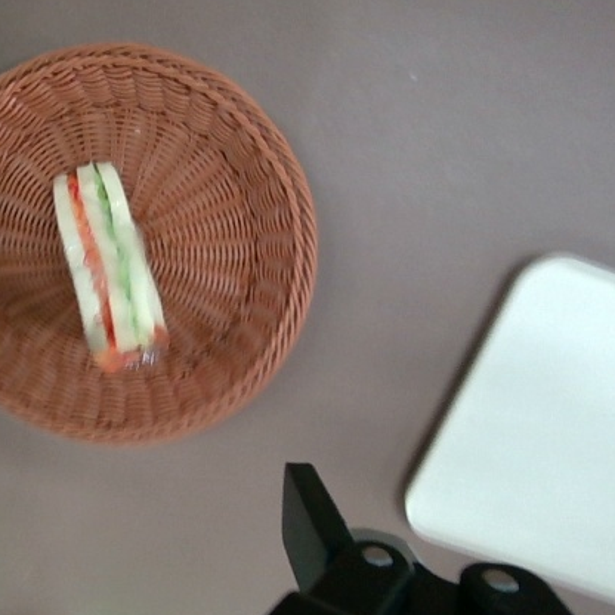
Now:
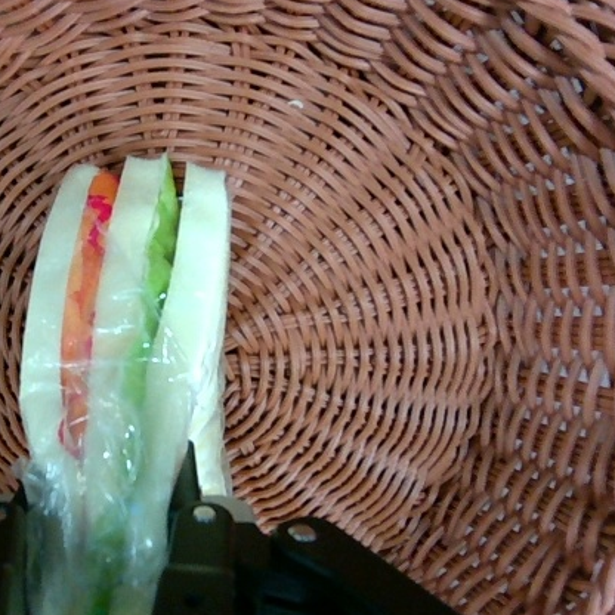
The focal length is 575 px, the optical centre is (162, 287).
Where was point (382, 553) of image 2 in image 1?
[232, 325]
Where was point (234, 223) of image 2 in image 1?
[125, 186]
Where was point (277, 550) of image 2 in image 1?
on the gripper
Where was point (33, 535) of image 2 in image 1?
on the gripper
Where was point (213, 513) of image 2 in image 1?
on the gripper
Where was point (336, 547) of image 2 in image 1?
on the gripper
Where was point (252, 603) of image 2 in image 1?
on the gripper
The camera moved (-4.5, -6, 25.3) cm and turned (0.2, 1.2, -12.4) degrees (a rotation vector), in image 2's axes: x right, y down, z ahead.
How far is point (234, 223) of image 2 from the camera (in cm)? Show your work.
In image 1: (125, 186)
Lens distortion: small
With the camera's turn undone = (125, 186) rotated by (-0.2, -1.2, 12.4) degrees = (135, 181)
Disparity in x = 135 − 234 = -99 px
Pixels from centre = 135 − 162 = -27 px
Depth = (focal length × move right − pixels from centre × move ahead) / disparity = (575 × (-4.5) − (-27) × 25.3) / (-99) = (-2587.5 − (-683.1)) / (-99) = -1904.4 / (-99) = 19.2 cm
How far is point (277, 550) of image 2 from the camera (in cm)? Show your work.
In image 1: it moves with the camera, so can't triangulate
Estimated depth ≈ 10.8 cm
